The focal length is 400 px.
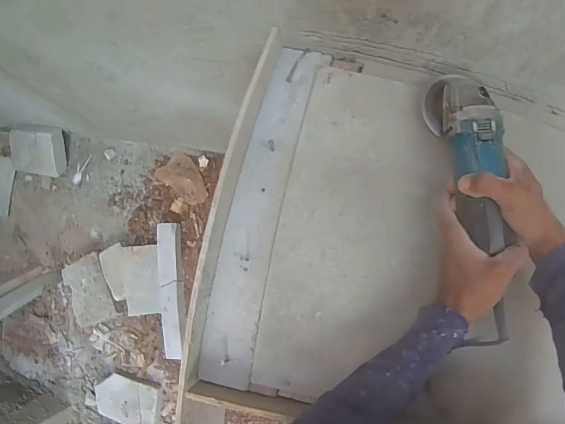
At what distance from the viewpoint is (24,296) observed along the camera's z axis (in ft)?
4.370

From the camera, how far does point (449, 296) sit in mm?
381

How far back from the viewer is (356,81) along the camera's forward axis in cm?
52.8

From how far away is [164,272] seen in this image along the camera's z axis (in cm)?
144.1

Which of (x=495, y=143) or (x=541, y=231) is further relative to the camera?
(x=495, y=143)

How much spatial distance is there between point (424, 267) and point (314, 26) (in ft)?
1.143

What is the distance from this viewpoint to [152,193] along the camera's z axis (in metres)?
1.512

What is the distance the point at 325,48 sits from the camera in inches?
21.34

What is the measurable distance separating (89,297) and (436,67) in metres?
1.425

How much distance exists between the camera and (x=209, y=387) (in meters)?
0.495

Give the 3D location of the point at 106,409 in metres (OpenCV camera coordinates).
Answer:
(-0.761, 0.755, 1.380)

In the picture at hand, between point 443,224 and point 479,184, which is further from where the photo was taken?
point 443,224

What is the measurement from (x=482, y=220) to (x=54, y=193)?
1.748 meters

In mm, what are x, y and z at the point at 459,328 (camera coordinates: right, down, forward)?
(177, 118, 367)

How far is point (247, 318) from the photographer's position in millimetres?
513

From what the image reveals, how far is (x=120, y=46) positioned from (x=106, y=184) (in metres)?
1.009

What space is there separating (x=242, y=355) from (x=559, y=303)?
39.4cm

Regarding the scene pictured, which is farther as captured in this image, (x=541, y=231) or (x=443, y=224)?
(x=443, y=224)

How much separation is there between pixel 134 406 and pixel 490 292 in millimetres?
1442

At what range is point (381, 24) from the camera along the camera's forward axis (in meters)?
0.446

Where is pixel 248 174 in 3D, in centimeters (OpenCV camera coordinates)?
(-4.6, -5.0, 53.9)
